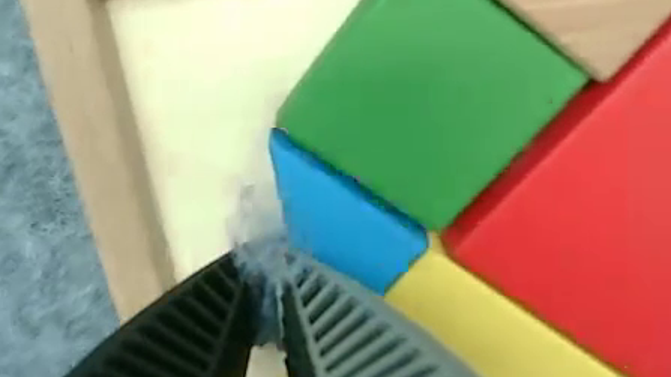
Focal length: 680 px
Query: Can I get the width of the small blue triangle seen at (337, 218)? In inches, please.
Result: 0.6 in
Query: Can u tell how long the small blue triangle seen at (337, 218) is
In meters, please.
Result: 0.027 m
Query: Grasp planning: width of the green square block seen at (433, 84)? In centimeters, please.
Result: 3.4 cm
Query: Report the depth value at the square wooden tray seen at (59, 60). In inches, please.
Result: 4.2 in
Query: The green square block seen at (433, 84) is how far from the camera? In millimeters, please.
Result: 104 mm
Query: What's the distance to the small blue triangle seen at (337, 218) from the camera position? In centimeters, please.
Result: 11.3 cm
